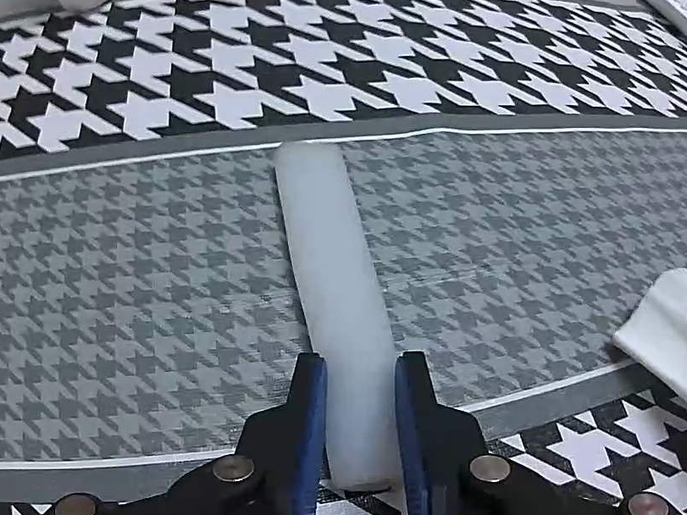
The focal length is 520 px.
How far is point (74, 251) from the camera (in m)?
0.15
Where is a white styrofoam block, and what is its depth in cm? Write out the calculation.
Position in the image: (324, 235)
Endpoints: (305, 321), (384, 306)
Size in pixels = √((384 - 305)² + (321 - 306)²) = 80 px
True size ≈ 2.2 cm
Distance = focal length × true size / size in pixels = 520 × 2.2 / 80 = 14.3 cm
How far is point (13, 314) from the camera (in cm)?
12.9
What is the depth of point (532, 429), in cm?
13.0
